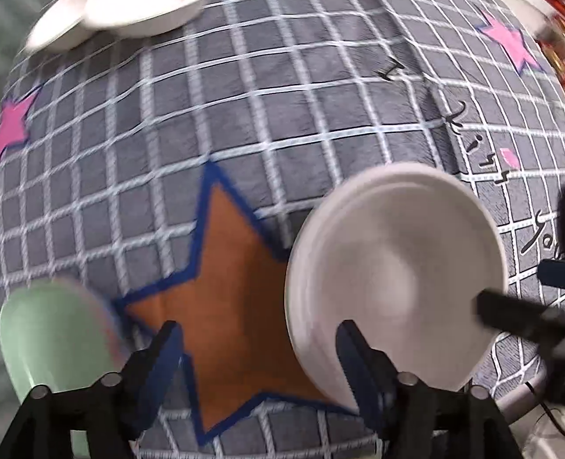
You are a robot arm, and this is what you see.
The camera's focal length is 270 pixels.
How far is point (216, 341) to point (90, 269), in centimetres?
=> 15.5
Give the depth of point (330, 424) relative to the camera. [centimetres]
=> 20.8
How far from the camera would you say point (208, 213) is, in centimetres?
=> 23.5
What distance is point (216, 341) from the camera at, in centimetres?
=> 22.4
the depth at point (221, 65), in centimetres?
=> 24.8
From the camera, how far is point (56, 138), in centimetres?
=> 24.5
